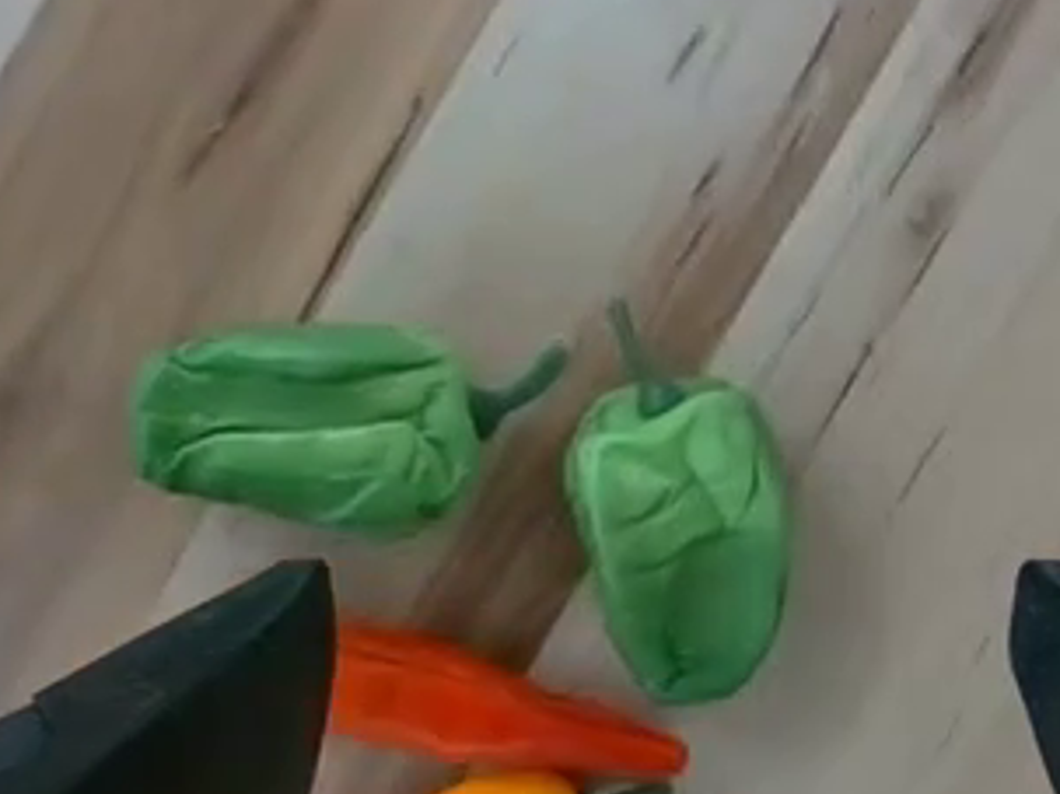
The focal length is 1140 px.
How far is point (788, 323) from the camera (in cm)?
14.2
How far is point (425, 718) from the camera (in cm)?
13.4
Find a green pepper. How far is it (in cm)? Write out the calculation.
Location: (316, 424)
Opposite edges: (136, 400), (479, 442)
Span in the image = √((479 − 136)² + (442 − 400)²) = 346 px
Actual span ≈ 3.7 cm
Distance from the camera = focal length × actual span ÷ span in the image = 1140 × 3.7 ÷ 346 = 12.2 cm
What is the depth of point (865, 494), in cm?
14.6
